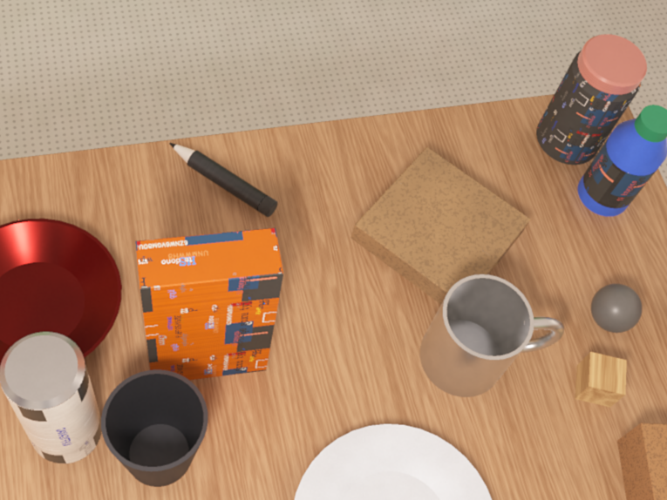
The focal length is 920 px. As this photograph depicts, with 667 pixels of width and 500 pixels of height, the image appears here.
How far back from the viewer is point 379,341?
77.4 centimetres

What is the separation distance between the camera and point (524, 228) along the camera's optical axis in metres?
0.83

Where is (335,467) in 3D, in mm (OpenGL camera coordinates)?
(1, -167, -705)

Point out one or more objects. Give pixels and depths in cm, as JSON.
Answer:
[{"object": "can", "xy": [52, 396], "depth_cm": 57.9}, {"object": "cube", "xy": [601, 379], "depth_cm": 74.9}, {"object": "plate", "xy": [48, 286], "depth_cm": 75.4}, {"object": "bottle", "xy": [626, 161], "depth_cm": 79.4}]

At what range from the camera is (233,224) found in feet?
2.65

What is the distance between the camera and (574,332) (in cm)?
80.2

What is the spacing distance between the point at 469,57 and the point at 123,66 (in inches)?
26.30

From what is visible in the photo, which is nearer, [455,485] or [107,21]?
[455,485]

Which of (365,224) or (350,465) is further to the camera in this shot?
(365,224)

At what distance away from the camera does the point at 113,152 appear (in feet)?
2.72

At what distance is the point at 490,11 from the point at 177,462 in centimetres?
147.1

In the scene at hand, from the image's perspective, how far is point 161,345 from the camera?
66.3 centimetres

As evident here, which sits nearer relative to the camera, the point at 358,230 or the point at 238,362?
the point at 238,362

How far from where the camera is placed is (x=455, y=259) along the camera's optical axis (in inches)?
31.19

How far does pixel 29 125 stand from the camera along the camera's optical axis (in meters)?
1.60

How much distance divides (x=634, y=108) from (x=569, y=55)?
16.8cm

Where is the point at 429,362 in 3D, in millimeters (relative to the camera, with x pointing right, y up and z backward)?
(78, -92, -749)

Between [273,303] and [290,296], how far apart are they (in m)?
0.15
